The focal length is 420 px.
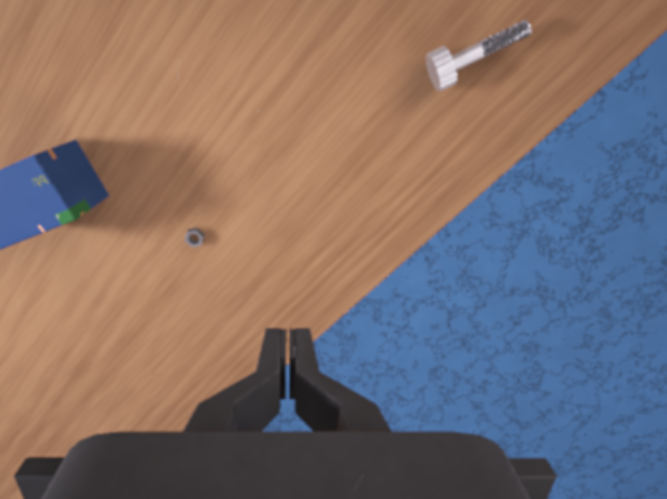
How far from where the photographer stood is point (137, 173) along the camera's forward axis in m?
0.296

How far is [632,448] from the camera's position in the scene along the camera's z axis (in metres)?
1.441

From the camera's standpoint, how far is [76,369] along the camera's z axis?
0.364 metres

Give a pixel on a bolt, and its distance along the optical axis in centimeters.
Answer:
[448, 64], 26.3 centimeters

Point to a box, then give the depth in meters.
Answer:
(33,195), 0.244 meters

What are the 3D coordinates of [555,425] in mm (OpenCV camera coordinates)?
(684, 554, 1379)

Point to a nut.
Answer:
(196,232)

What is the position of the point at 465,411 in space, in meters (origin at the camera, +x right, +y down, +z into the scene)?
(0.397, 0.503, 1.332)

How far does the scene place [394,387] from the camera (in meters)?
1.276

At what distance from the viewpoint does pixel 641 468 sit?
1.485m

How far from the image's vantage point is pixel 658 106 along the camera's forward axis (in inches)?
39.05

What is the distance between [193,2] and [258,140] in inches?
3.56

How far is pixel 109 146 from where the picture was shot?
0.943 feet

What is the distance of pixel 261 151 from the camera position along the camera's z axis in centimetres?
29.8
